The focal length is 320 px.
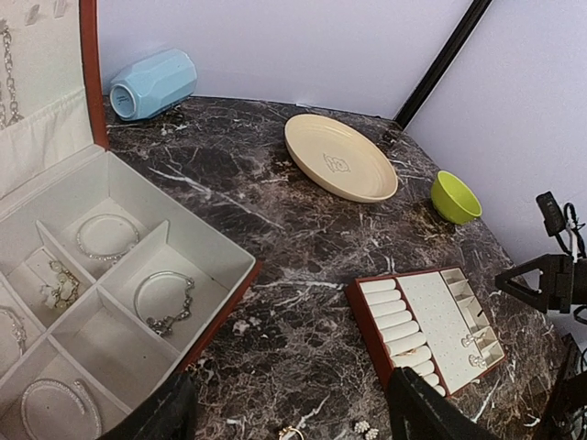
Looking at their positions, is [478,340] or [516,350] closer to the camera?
[478,340]

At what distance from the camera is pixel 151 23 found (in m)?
0.362

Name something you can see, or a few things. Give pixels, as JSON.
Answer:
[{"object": "lime green bowl", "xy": [456, 197]}, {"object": "small gold ring", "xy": [292, 429]}]

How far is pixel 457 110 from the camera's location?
2.305 feet

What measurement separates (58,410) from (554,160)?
87.4 cm

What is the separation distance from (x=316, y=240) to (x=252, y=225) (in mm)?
78

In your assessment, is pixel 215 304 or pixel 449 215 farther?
pixel 449 215

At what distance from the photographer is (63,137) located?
21.1 cm

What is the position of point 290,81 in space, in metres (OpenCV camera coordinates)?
(0.009, -0.273, 0.573)

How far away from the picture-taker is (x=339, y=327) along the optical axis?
29.7 cm

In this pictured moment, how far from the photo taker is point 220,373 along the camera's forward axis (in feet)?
0.736

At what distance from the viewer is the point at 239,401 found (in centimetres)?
21.5

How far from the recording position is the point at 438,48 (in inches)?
26.11

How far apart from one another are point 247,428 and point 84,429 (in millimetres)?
120

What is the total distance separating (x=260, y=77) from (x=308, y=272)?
389 mm

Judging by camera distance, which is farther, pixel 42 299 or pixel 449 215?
pixel 449 215

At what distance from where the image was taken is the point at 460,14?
587 mm

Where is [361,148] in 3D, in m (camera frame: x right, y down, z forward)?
(0.134, -0.127, 0.534)
